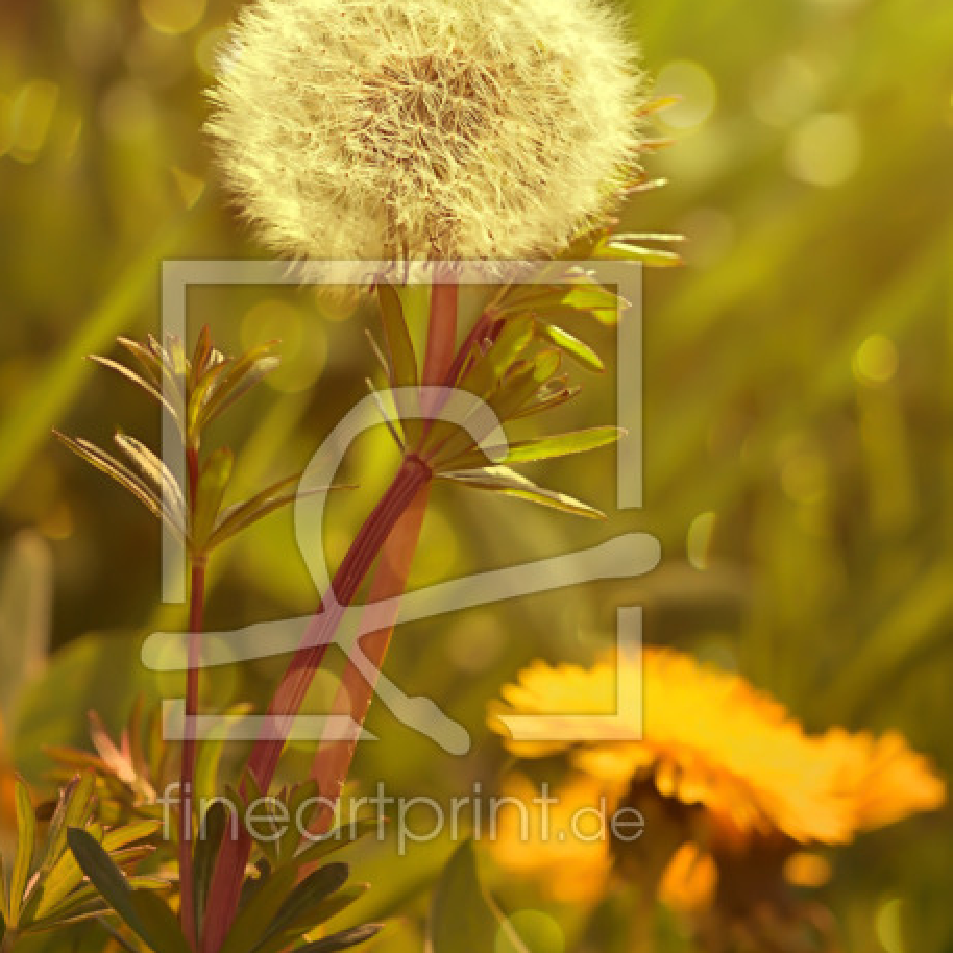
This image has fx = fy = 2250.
(1) depth of the reddish stem at pixel (x=303, y=682)
Solution: approximately 21.8 cm
(2) Camera distance of the dandelion seed at pixel (x=428, y=99)?
Solution: approximately 23.0 cm
